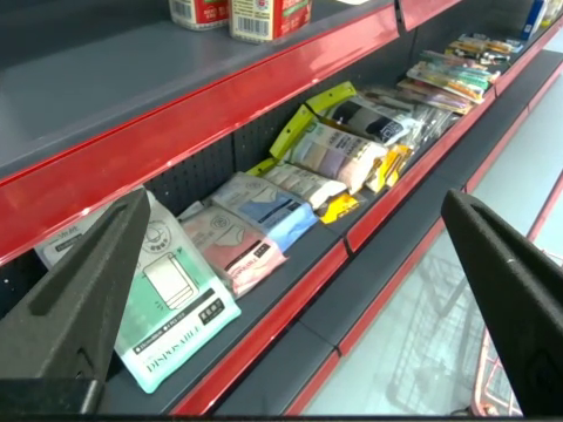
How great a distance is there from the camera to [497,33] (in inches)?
58.11

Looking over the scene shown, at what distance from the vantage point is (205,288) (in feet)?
1.907

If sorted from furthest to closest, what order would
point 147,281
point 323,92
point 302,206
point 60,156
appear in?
1. point 323,92
2. point 302,206
3. point 147,281
4. point 60,156

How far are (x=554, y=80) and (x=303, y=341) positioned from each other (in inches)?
90.42

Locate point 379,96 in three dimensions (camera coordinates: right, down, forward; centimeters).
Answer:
(25.8, -30.2, 103.7)

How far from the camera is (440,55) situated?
1334 mm

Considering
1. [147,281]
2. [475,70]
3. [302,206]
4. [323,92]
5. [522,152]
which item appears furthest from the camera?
[522,152]

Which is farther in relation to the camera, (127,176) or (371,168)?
(371,168)

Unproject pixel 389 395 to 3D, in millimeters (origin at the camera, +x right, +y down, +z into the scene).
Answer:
(287, 492, 1024)

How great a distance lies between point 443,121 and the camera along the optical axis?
39.75 inches

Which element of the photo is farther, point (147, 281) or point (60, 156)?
point (147, 281)

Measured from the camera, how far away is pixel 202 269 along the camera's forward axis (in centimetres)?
59.1

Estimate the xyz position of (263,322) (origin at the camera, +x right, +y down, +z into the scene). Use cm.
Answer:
(-3.0, 18.0, 61.5)

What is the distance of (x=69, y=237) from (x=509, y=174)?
5.932 ft

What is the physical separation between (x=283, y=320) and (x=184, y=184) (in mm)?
323

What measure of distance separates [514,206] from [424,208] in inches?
22.21

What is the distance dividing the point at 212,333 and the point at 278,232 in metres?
0.214

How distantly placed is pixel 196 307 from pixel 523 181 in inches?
65.99

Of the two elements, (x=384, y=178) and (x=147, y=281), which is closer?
(x=147, y=281)

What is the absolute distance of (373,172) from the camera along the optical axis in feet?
2.691

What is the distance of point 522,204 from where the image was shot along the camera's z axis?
1.627 metres

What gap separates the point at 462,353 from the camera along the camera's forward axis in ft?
3.665

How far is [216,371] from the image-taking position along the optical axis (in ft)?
1.828
